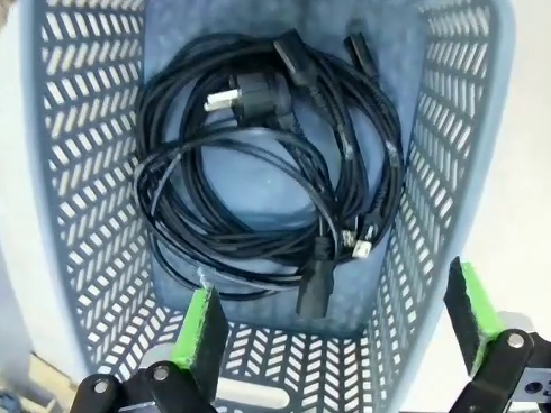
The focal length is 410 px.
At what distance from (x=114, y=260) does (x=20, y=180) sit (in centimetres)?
155.2

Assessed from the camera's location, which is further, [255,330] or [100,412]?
[255,330]

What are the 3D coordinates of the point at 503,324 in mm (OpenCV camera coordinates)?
(63, 34, 98)

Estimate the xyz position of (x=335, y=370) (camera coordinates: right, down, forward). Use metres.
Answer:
(0.051, 0.140, 0.326)

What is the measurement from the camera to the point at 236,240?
31.9 centimetres

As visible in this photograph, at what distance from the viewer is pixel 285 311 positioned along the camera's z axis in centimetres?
36.1

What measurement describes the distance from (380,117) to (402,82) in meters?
0.032

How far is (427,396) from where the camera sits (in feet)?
1.278

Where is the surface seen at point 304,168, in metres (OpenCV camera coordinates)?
(0.019, -0.025, 0.273)

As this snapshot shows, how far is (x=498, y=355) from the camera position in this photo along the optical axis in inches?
3.36

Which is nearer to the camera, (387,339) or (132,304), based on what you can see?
(387,339)

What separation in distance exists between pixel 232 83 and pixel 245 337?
0.734 ft

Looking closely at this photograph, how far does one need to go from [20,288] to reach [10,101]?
3.357ft

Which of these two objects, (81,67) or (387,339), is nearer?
(81,67)

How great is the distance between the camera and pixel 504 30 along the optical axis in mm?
131

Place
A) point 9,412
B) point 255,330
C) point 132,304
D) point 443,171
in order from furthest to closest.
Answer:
point 9,412
point 255,330
point 132,304
point 443,171

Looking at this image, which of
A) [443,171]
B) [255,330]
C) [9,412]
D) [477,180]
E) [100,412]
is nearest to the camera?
[100,412]

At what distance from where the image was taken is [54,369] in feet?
6.947

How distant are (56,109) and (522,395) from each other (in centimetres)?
24.2

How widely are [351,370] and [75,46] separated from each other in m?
0.317

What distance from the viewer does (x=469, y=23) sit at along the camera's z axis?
0.160 meters

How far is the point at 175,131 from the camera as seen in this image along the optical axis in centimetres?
29.7

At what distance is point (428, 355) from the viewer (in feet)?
1.191
